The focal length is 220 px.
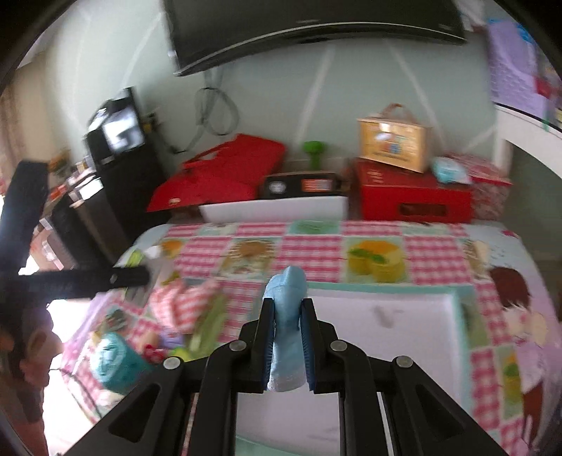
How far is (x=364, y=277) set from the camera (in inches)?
13.10

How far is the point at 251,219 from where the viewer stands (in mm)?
568

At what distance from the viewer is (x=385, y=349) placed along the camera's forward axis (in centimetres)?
23.2

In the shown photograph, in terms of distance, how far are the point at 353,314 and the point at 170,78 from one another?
1038 millimetres

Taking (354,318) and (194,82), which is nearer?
(354,318)

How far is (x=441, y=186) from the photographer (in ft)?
1.431

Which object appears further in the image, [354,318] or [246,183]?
[246,183]

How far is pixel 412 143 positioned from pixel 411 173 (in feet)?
0.297

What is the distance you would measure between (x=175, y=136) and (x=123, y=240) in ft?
1.679

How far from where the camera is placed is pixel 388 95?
1.660 ft

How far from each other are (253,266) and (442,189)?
1.620 ft

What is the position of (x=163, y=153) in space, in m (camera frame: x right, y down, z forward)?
(-0.578, -0.448, 0.839)

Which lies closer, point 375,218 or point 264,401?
point 264,401

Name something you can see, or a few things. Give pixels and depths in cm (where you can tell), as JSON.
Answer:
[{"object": "folded face mask", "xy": [286, 326], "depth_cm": 11.4}, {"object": "dark curved television", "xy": [316, 31]}, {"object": "small green dumbbell", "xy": [312, 150], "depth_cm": 65.7}, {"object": "small screen", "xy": [119, 129], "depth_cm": 65.1}, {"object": "yellow carry-handle gift box", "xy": [394, 140], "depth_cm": 48.4}]

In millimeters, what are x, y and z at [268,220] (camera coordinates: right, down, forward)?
(-42, -69, 555)

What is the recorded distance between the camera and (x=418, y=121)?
20.63 inches

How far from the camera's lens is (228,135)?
2.418 ft

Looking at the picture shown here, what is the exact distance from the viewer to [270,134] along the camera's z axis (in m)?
0.705
